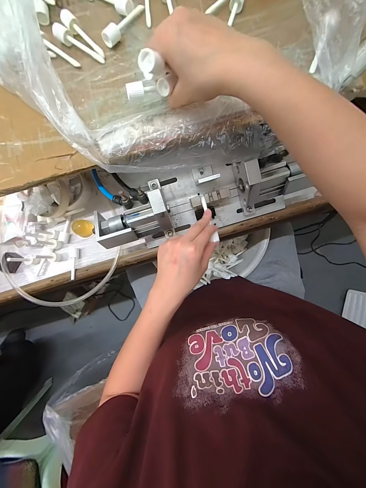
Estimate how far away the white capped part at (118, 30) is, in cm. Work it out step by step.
Endpoints: (142, 4), (104, 43)
Actual size ≈ 7.6 cm
Apparent size = √((142 - 104)² + (43 - 4)²) = 54 px
Focal length ≈ 200 px
Depth = focal length · actual size / apparent size = 200 · 7.6 / 54 = 28.1 cm
